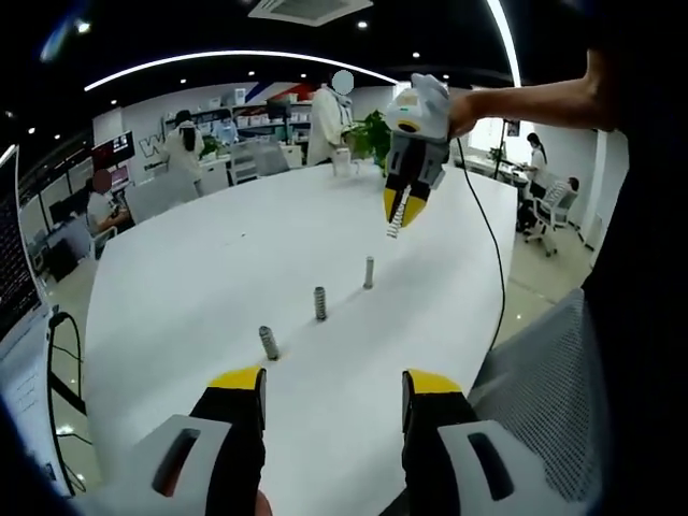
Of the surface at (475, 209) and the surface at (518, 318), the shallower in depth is the surface at (475, 209).
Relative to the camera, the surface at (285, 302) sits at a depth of 36 cm.
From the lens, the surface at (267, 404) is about 22 cm away.
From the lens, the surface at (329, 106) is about 140 cm away.
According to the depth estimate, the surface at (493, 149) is 287 cm from the camera.
